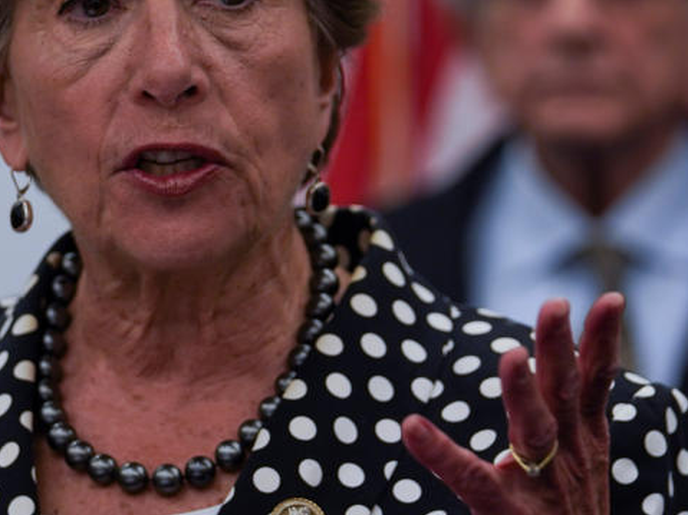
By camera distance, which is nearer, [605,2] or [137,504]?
[137,504]

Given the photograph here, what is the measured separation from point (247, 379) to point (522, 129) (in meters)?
4.35

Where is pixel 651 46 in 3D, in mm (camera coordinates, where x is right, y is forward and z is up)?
(557, 9028, 383)

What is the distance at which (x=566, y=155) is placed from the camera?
9.01m

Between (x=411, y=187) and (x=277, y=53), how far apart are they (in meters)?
5.72

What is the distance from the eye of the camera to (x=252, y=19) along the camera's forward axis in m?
4.66

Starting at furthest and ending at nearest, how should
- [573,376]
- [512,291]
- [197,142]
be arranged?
[512,291] → [197,142] → [573,376]

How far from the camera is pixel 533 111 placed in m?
8.97

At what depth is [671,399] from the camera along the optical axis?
14.7 feet

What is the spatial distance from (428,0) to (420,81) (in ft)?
0.58

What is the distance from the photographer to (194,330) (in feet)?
15.9

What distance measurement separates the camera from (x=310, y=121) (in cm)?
474

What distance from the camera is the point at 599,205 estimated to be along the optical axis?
8.99 m

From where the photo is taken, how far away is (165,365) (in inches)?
192

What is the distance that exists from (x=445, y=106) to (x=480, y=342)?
570 cm

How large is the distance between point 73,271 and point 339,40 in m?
0.43

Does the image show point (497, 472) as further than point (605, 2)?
No

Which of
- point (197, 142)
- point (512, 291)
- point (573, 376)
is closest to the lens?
point (573, 376)

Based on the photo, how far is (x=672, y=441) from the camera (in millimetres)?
4436

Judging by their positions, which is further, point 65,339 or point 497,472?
point 65,339

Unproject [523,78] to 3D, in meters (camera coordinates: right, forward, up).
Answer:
(0.33, 9.07, 0.33)

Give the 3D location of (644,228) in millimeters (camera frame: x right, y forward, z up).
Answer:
(527, 8754, 50)

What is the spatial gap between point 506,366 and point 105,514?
1.33 metres
